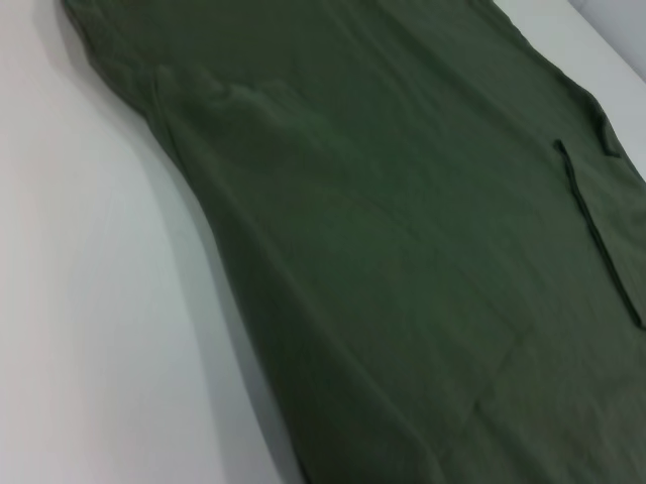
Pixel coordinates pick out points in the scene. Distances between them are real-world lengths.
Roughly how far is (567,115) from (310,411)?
1.505 feet

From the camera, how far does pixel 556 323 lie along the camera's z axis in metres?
0.332

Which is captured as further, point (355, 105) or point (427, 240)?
point (355, 105)

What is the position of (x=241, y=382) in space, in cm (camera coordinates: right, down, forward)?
(-2.5, 4.7, 21.0)

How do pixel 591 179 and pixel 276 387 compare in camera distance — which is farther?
pixel 591 179

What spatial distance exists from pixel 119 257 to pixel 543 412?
0.195 meters

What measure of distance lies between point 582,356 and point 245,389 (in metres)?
0.201

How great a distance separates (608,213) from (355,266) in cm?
27.2

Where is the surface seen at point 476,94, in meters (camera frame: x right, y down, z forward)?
(0.126, -0.119, 0.486)

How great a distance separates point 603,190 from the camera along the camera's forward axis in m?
0.483

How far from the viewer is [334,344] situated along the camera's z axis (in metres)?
0.238

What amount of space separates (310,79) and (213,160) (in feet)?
0.397

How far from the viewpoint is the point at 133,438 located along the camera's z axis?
0.178 m

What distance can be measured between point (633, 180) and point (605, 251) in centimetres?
14.1

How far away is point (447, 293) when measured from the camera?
0.298 m

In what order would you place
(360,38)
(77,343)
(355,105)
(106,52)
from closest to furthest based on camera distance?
(77,343), (106,52), (355,105), (360,38)

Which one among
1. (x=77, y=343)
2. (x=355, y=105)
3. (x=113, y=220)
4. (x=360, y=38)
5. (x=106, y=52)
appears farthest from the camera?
(x=360, y=38)

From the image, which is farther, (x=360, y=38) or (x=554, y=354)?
(x=360, y=38)

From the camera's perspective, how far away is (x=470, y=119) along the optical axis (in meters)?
0.449

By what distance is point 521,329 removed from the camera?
1.022 ft

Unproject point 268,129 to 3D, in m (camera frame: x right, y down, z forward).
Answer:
(-0.024, -0.058, 0.308)

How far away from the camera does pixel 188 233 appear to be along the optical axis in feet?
0.787

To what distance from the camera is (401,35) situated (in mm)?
486
